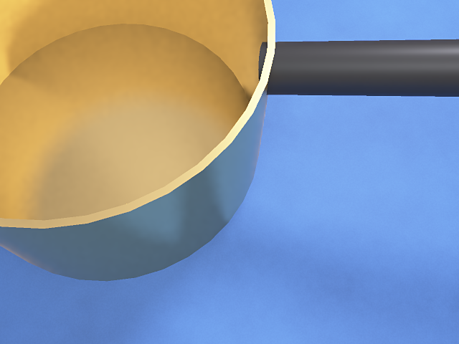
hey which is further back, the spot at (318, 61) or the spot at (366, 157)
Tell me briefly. Looks like the spot at (366, 157).
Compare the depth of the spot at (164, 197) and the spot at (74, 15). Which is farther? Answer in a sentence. That would be the spot at (74, 15).
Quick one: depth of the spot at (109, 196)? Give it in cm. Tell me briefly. Maybe 27.9 cm.
